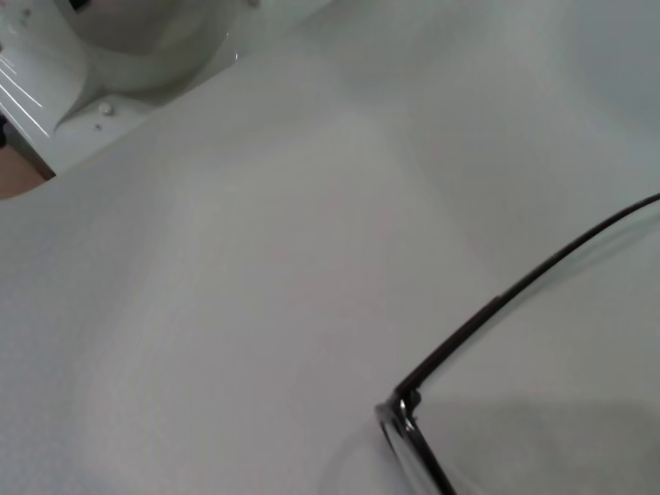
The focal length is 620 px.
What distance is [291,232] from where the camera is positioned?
0.238 meters

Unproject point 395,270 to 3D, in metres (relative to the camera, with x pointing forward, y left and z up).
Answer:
(0.240, -0.022, -0.008)

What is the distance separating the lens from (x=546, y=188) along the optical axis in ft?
0.849

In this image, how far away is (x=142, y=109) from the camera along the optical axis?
0.665 meters

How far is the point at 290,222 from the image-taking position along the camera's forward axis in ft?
0.783

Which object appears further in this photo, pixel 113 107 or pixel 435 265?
pixel 113 107

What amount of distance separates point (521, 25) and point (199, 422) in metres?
0.212

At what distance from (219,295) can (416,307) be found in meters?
0.075

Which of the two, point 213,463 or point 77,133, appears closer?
point 213,463

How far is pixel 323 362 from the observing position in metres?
0.232

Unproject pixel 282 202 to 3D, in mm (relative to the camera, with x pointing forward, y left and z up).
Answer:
(240, 21, 18)

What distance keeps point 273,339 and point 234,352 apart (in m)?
0.015

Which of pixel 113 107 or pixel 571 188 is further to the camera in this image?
pixel 113 107

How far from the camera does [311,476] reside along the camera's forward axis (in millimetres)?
221

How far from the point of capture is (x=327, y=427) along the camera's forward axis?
0.747ft

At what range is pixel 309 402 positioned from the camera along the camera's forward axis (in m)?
0.229

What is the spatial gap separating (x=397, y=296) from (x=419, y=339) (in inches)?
0.73
